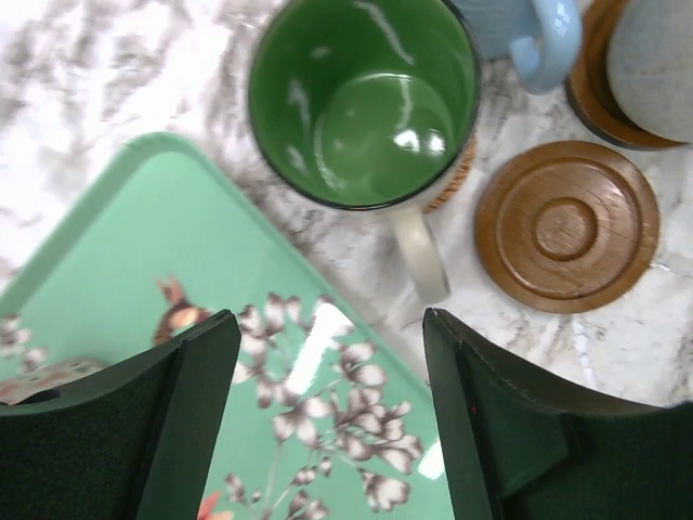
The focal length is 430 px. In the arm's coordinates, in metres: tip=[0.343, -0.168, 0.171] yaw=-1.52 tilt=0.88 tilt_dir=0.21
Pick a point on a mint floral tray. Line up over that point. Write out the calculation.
Mint floral tray: pixel (328, 436)
Where the gripper would land: (379, 290)
Offset right in the image ≈ -0.037 m
Offset up in the image ≈ -0.105 m
Image right, in the arm's axes = (cos(yaw), sin(yaw)) = (cos(-1.52), sin(-1.52)) = (0.051, -0.999)
Image up, in the arm's axes = (-sin(yaw), cos(yaw)) = (0.999, 0.051)
Move = offset right × image right + offset up × image up = -0.037 × (0.051, -0.999) + (-0.105) × (0.999, 0.051) = (-0.107, 0.032) m
Goal = tip + move = (0.343, -0.168) + (-0.107, 0.032) = (0.236, -0.136) m
Length of the move = √((-0.107)² + 0.032²) = 0.112 m
Lined up to begin with (within 0.02 m)? 0.112 ≥ 0.02, so no
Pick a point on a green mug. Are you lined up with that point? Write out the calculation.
Green mug: pixel (364, 87)
Where the gripper would land: (379, 290)
Offset right in the image ≈ -0.002 m
Offset up in the image ≈ 0.121 m
Image right, in the arm's axes = (cos(yaw), sin(yaw)) = (cos(-1.52), sin(-1.52)) = (0.051, -0.999)
Image up, in the arm's axes = (-sin(yaw), cos(yaw)) = (0.999, 0.051)
Move = offset right × image right + offset up × image up = -0.002 × (0.051, -0.999) + 0.121 × (0.999, 0.051) = (0.121, 0.008) m
Goal = tip + move = (0.343, -0.168) + (0.121, 0.008) = (0.464, -0.160) m
Length of the move = √(0.121² + 0.008²) = 0.121 m
Lined up (within 0.02 m)? 0.121 ≥ 0.02, so no
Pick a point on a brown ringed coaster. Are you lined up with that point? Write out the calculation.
Brown ringed coaster: pixel (566, 224)
Where the gripper would land: (379, 290)
Offset right in the image ≈ 0.121 m
Offset up in the image ≈ 0.043 m
Image right, in the arm's axes = (cos(yaw), sin(yaw)) = (cos(-1.52), sin(-1.52)) = (0.051, -0.999)
Image up, in the arm's axes = (-sin(yaw), cos(yaw)) = (0.999, 0.051)
Move = offset right × image right + offset up × image up = 0.121 × (0.051, -0.999) + 0.043 × (0.999, 0.051) = (0.049, -0.119) m
Goal = tip + move = (0.343, -0.168) + (0.049, -0.119) = (0.392, -0.287) m
Length of the move = √(0.049² + (-0.119)²) = 0.129 m
Lined up (within 0.02 m)? 0.129 ≥ 0.02, so no
